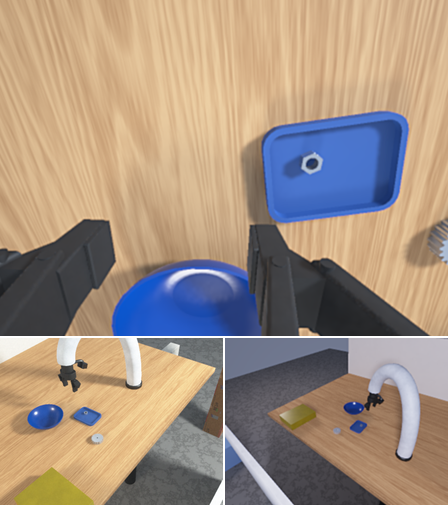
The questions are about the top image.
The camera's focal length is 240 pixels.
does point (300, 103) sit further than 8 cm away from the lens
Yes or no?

Yes

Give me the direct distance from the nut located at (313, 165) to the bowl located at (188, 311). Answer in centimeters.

About 21.3 cm apart.

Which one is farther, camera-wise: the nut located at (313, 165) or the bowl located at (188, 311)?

My answer is the bowl.

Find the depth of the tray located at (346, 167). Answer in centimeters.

It's about 20.6 cm away.

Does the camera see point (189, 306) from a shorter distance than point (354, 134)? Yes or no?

No

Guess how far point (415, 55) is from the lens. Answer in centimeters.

That's 17.6 cm.

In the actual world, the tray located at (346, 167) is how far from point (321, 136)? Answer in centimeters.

Somewhere around 3.8 cm.

